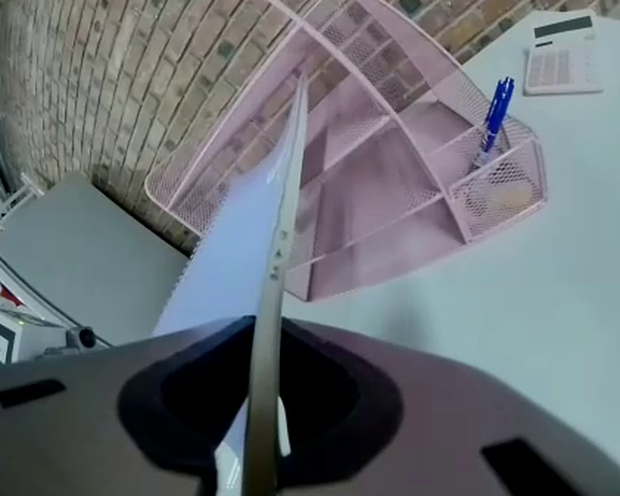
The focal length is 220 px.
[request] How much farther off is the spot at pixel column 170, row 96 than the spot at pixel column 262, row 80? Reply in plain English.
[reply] The spot at pixel column 170, row 96 sits deeper in the scene than the spot at pixel column 262, row 80, by 32.7 centimetres.
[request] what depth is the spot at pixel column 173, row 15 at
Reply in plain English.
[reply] From the lens, the spot at pixel column 173, row 15 is about 28.4 centimetres away.
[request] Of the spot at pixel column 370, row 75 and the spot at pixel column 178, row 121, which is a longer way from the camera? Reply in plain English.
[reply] Between the spot at pixel column 370, row 75 and the spot at pixel column 178, row 121, the one lying at greater depth is the spot at pixel column 178, row 121.
